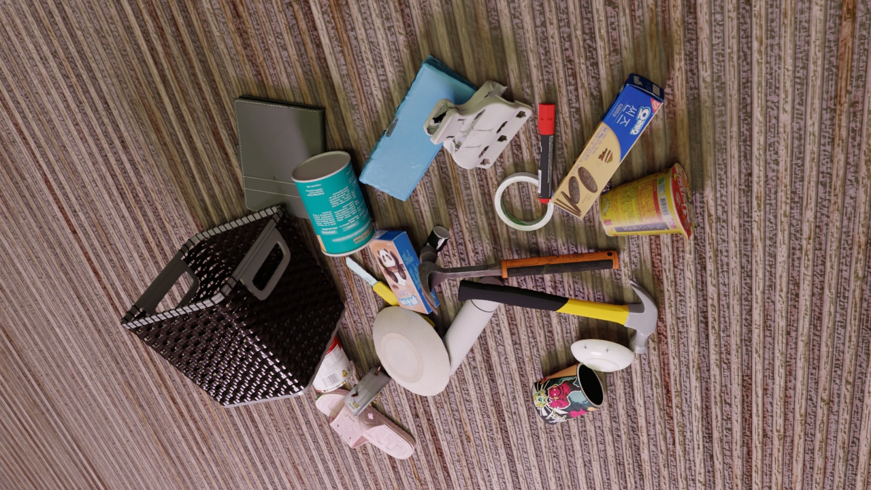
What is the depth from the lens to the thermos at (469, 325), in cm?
111.5
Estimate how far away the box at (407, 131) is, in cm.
97.1
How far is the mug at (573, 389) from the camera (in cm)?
111.1
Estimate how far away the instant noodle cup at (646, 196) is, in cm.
88.8
